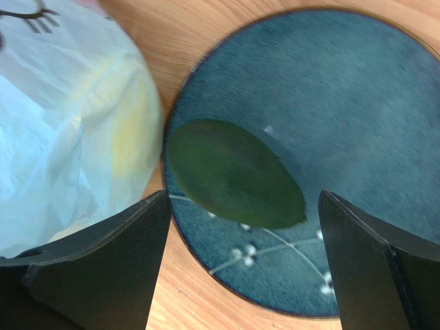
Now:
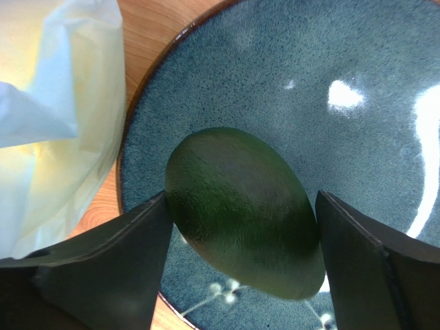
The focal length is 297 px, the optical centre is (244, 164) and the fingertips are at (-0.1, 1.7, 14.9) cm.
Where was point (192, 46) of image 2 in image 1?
[203, 74]
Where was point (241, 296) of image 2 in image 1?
[257, 260]
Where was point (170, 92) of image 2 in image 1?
[191, 106]
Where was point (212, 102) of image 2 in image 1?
[222, 111]
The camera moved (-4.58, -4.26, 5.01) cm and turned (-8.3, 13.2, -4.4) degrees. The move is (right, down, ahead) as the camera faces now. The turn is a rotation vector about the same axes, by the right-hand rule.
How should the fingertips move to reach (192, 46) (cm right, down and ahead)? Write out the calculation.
Match in image 1: (203, 74)
Lens distortion: small
Without the rotation = (203, 74) rotated by (8.3, -13.2, 4.4) degrees = (135, 11)
Shift in x = 135 − 192 = -57 px
Pixels from centre = 135 − 244 = -109 px
Depth = (focal length × move right − pixels from centre × move ahead) / shift = (297 × (-4.58) − (-109) × 5.01) / (-57) = (-1360.26 − (-546.09)) / (-57) = -814.17 / (-57) = 14.3 cm
Right of the camera = (x − centre x) × depth / focal length = (192 − 244) × 14.3 / 297 = -2.5 cm
Down from the camera = (y − centre y) × depth / focal length = (46 − 164) × 14.3 / 297 = -5.7 cm
Offset = (right, down, depth) − fingertips = (-2.5, -5.7, 14.3) − (-0.1, 1.7, 14.9) = (-2.4, -7.4, -0.6) cm
Is that point where the fingertips would close? no
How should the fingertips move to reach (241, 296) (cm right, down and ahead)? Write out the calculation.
Match in image 1: (257, 260)
Lens distortion: small
Without the rotation = (257, 260) rotated by (8.3, -13.2, 4.4) degrees = (183, 214)
Shift in y = 214 − 296 = -82 px
Pixels from centre = 214 − 164 = 50 px
Depth = (focal length × move down − pixels from centre × move ahead) / shift = (297 × (-4.26) − 50 × 5.01) / (-82) = (-1265.22 − 250.5) / (-82) = -1515.72 / (-82) = 18.5 cm
Right of the camera = (x − centre x) × depth / focal length = (241 − 244) × 18.5 / 297 = -0.2 cm
Down from the camera = (y − centre y) × depth / focal length = (296 − 164) × 18.5 / 297 = 8.2 cm
Offset = (right, down, depth) − fingertips = (-0.2, 8.2, 18.5) − (-0.1, 1.7, 14.9) = (-0.1, 6.5, 3.6) cm
Is that point where the fingertips would close? no
